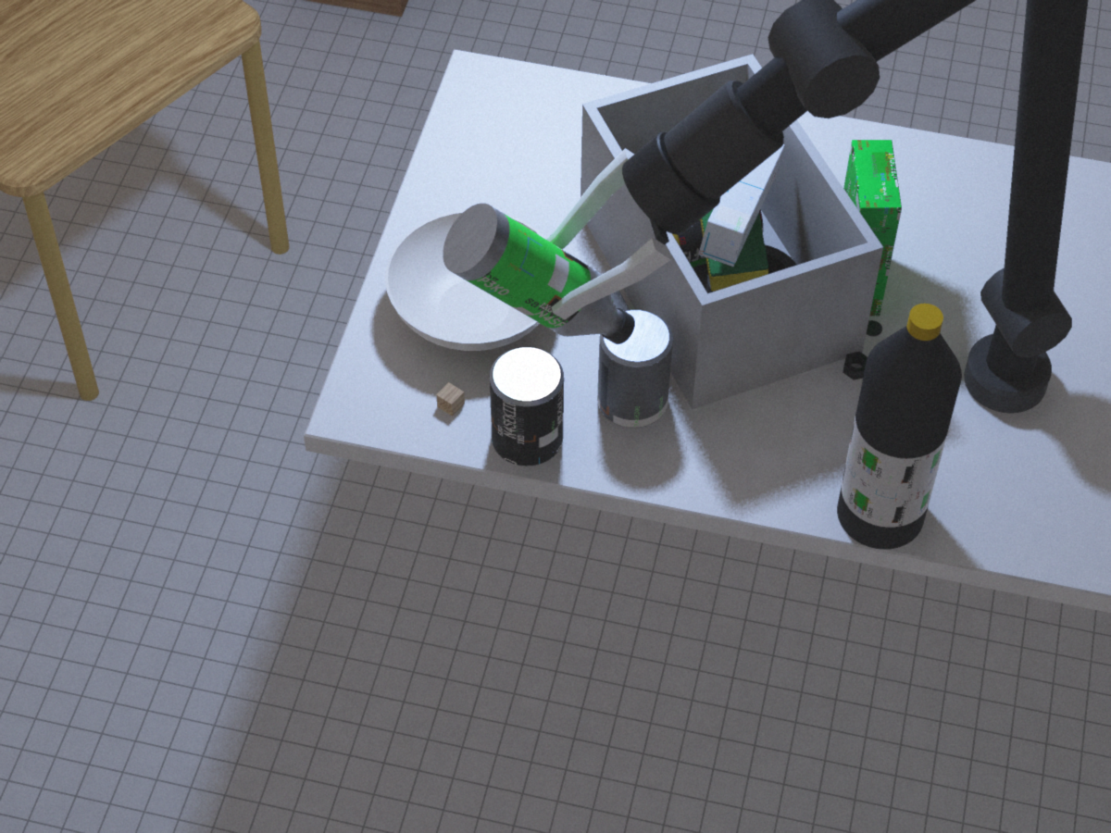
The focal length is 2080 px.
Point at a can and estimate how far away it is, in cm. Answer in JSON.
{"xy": [636, 373], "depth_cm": 208.5}
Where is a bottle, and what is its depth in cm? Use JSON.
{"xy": [899, 432], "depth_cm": 192.1}
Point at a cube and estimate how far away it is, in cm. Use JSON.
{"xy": [450, 399], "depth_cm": 215.8}
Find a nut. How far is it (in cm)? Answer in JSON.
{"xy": [853, 370], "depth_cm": 219.3}
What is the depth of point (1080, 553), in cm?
207.4
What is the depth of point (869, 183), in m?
2.136
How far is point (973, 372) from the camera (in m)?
2.168
